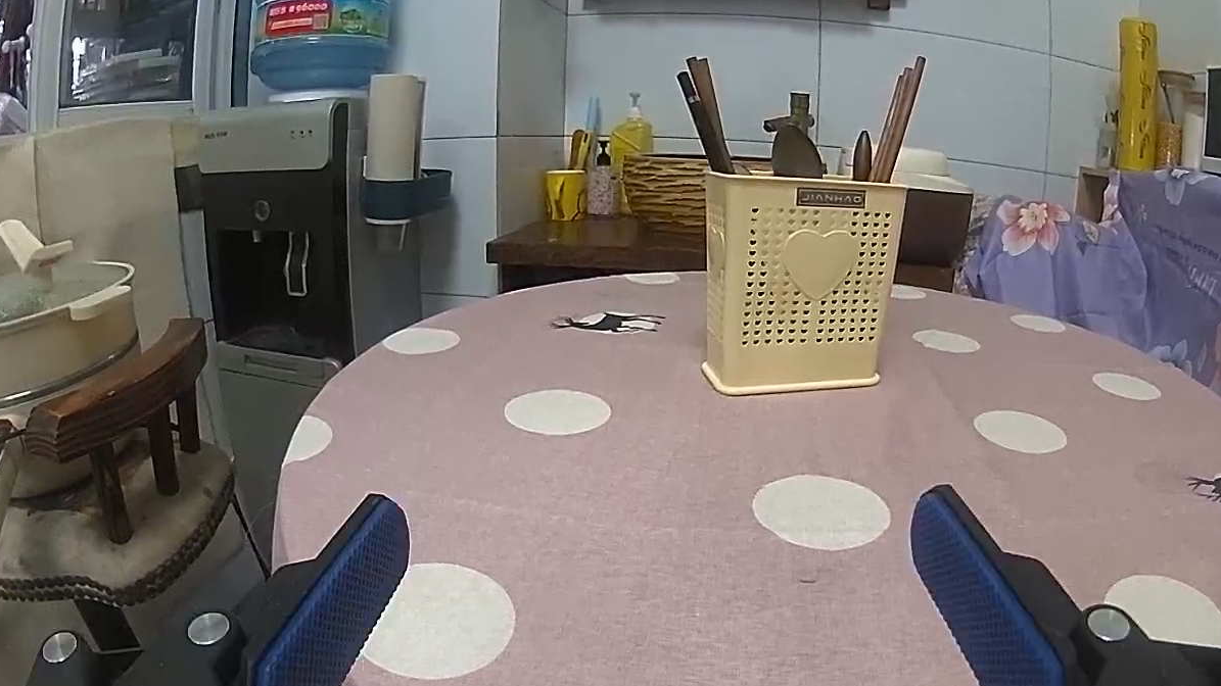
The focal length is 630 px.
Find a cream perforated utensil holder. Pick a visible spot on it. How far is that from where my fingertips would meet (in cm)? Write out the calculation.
Where the fingertips would meet: at (658, 480), depth ≈ 13.1 cm
Cream perforated utensil holder: at (802, 255), depth ≈ 41.9 cm
Ahead = object depth − fingertip depth = 41.9 − 13.1 = 28.8 cm
Right of the fingertips ≈ 9.7 cm
Down from the fingertips ≈ -7.7 cm
Straight-line distance = √(ahead² + right² + down²) = √(28.8² + 9.7² + (-7.7)²) = 31.3 cm
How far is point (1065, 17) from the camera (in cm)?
117.6
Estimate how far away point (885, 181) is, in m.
0.447
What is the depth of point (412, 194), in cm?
90.6
